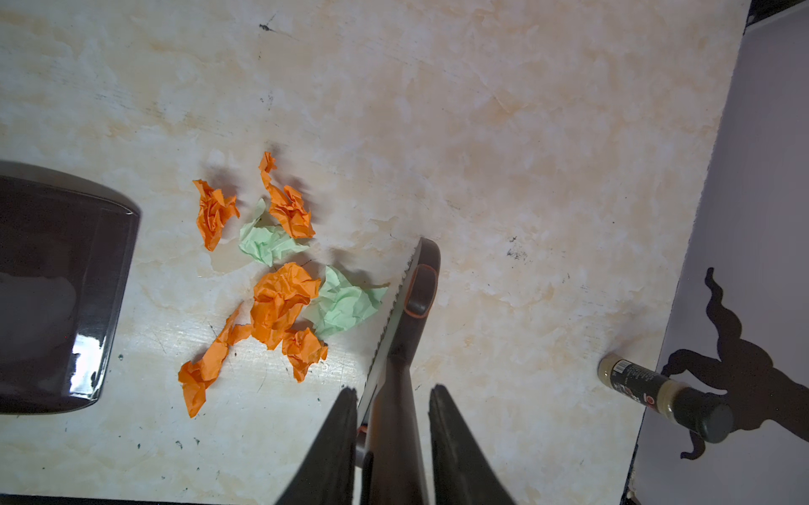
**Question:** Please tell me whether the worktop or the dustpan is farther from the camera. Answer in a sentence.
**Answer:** Of the pair the worktop and the dustpan, the one farther out is the worktop.

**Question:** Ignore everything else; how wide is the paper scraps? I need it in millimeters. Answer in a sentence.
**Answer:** Edge to edge, the paper scraps spans 44 mm.

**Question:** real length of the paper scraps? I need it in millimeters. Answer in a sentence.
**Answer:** At full length, the paper scraps measures close to 72 mm.

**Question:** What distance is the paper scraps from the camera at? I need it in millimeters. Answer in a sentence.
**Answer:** Measured from the camera, the paper scraps is 257 mm away.

